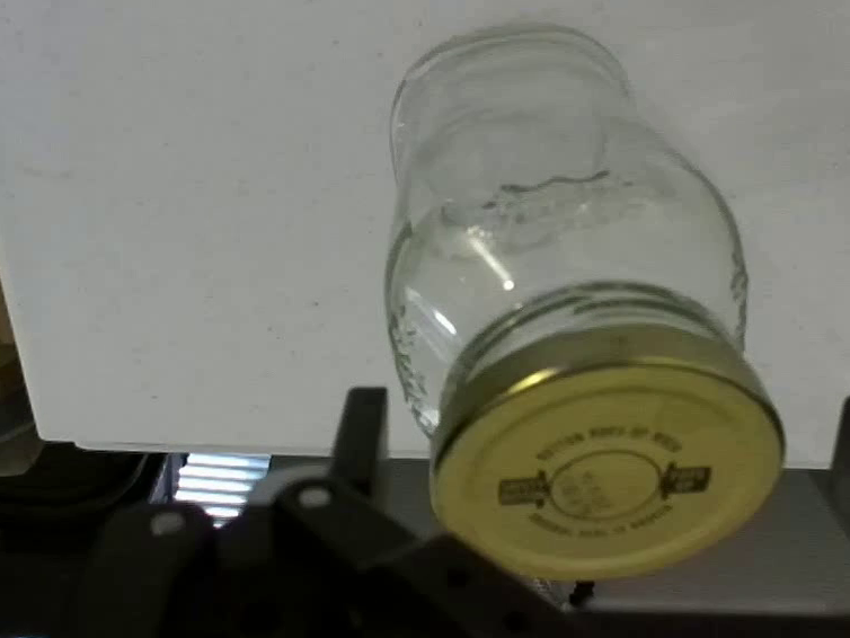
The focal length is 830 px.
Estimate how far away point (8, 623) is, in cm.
72.4
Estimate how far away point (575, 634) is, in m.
0.082
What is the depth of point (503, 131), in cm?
20.8
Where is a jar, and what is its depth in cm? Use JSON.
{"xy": [587, 404], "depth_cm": 14.2}
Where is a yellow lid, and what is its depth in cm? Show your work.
Pixel: (608, 445)
Opposite edges: (433, 475), (779, 429)
Span in the image = sqrt((779 - 433)^2 + (475 - 429)^2) = 349 px
Actual span ≈ 6.3 cm
Depth = focal length * actual span / span in the image = 830 * 6.3 / 349 = 15.0 cm
